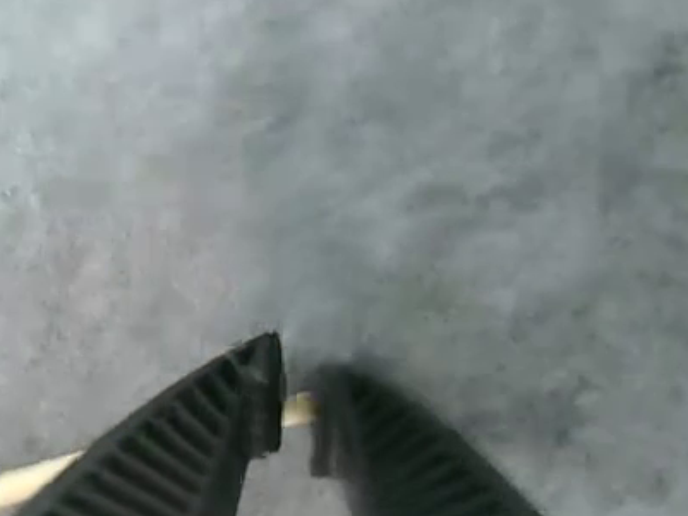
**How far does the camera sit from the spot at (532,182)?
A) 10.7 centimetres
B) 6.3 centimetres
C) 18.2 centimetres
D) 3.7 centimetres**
A)

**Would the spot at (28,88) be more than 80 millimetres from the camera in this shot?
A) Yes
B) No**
A)

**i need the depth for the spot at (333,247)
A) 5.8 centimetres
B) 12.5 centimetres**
B)

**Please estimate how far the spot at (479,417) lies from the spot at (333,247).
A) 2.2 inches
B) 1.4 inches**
B)

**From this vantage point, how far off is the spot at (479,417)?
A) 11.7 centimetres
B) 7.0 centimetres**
A)

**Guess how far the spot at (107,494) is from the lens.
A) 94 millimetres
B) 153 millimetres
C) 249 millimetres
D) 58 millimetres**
A)

